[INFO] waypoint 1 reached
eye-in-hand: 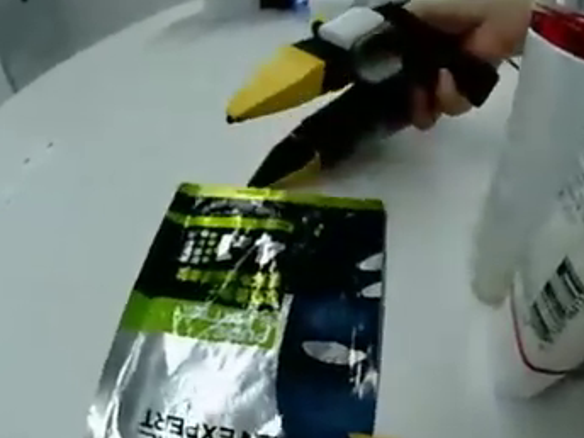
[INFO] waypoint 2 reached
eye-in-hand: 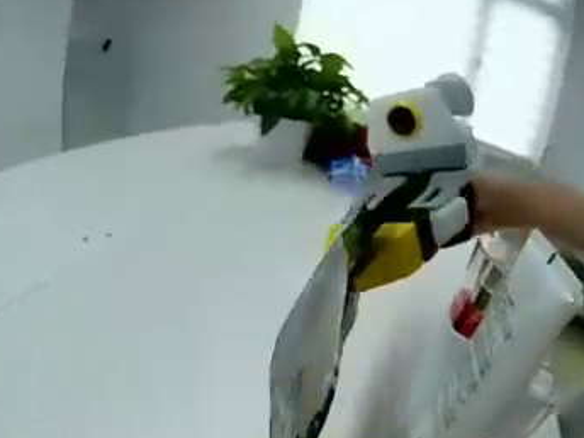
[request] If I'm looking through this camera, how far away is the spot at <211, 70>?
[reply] approximately 232.5 centimeters
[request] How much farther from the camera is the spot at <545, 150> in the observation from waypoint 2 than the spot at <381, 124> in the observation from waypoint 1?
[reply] 158.2 centimeters
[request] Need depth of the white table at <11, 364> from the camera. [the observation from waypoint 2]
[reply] approximately 21.9 centimeters
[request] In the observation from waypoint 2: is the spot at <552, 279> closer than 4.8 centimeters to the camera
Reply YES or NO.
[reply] NO
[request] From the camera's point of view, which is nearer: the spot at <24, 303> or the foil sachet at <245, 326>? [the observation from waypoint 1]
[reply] the foil sachet at <245, 326>
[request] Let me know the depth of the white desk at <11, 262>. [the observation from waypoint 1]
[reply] approximately 20.6 centimeters
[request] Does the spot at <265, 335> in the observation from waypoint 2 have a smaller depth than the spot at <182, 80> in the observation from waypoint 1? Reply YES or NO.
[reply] YES
